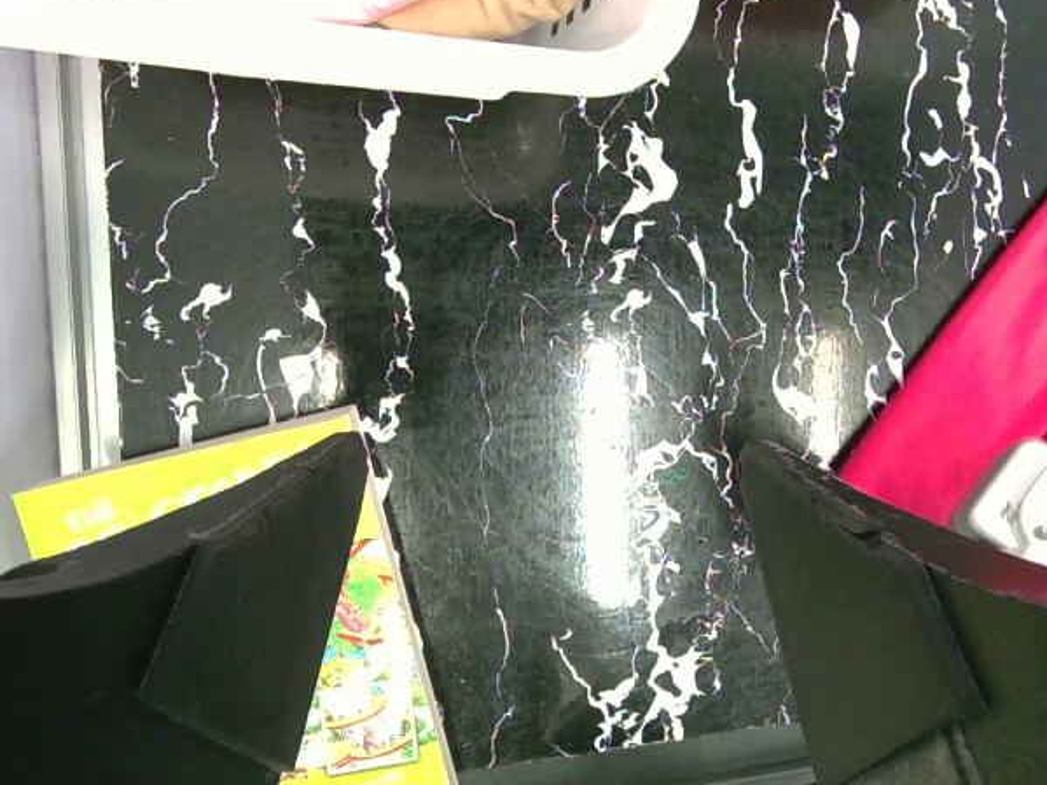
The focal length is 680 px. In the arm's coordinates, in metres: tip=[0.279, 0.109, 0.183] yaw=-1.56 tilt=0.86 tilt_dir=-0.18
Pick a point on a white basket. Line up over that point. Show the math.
White basket: pixel (626, 32)
Going straight down, the gripper lands at: (479, 402)
Gap right in the image ≈ 0.037 m
Gap up in the image ≈ 0.130 m
Image right, in the arm's axes = (cos(yaw), sin(yaw)) = (cos(-1.56), sin(-1.56)) = (0.011, -1.000)
Image up, in the arm's axes = (-sin(yaw), cos(yaw)) = (1.000, 0.011)
Move = gap right × image right + gap up × image up = 0.037 × (0.011, -1.000) + 0.130 × (1.000, 0.011) = (0.130, -0.036) m
Goal = tip + move = (0.279, 0.109) + (0.130, -0.036) = (0.409, 0.073) m
Distance to move = √(0.130² + (-0.036)²) = 0.135 m
Already lined up (within 0.02 m)? 0.135 ≥ 0.02, so no
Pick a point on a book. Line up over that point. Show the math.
Book: pixel (374, 728)
Going straight down, the gripper lands at: (479, 402)
Gap right in the image ≈ -0.046 m
Gap up in the image ≈ -0.139 m
Image right, in the arm's axes = (cos(yaw), sin(yaw)) = (cos(-1.56), sin(-1.56)) = (0.011, -1.000)
Image up, in the arm's axes = (-sin(yaw), cos(yaw)) = (1.000, 0.011)
Move = gap right × image right + gap up × image up = -0.046 × (0.011, -1.000) + (-0.139) × (1.000, 0.011) = (-0.140, 0.044) m
Goal = tip + move = (0.279, 0.109) + (-0.140, 0.044) = (0.139, 0.153) m
Distance to move = √((-0.140)² + 0.044²) = 0.147 m
Already lined up (within 0.02 m)? 0.147 ≥ 0.02, so no
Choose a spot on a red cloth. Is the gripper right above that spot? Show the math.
Red cloth: pixel (1023, 364)
Going straight down, the gripper lands at: (479, 402)
Gap right in the image ≈ 0.289 m
Gap up in the image ≈ 0.021 m
Image right, in the arm's axes = (cos(yaw), sin(yaw)) = (cos(-1.56), sin(-1.56)) = (0.011, -1.000)
Image up, in the arm's axes = (-sin(yaw), cos(yaw)) = (1.000, 0.011)
Move = gap right × image right + gap up × image up = 0.289 × (0.011, -1.000) + 0.021 × (1.000, 0.011) = (0.024, -0.289) m
Goal = tip + move = (0.279, 0.109) + (0.024, -0.289) = (0.303, -0.180) m
Distance to move = √(0.024² + (-0.289)²) = 0.290 m
Lined up (within 0.02 m)? 0.290 ≥ 0.02, so no
